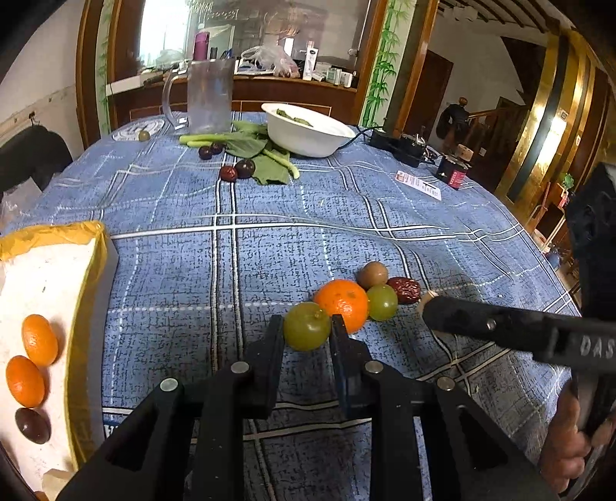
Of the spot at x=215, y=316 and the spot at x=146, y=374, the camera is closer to the spot at x=146, y=374.
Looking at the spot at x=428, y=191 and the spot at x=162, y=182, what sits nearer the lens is the spot at x=162, y=182.
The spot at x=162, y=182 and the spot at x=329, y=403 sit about two hundred eighty-three millimetres from each other.
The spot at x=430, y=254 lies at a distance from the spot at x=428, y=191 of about one hundred eighty-two millimetres.
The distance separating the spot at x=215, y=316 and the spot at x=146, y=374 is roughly fifty-nine millimetres.
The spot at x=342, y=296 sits one hundred thirty-seven millimetres from the camera.
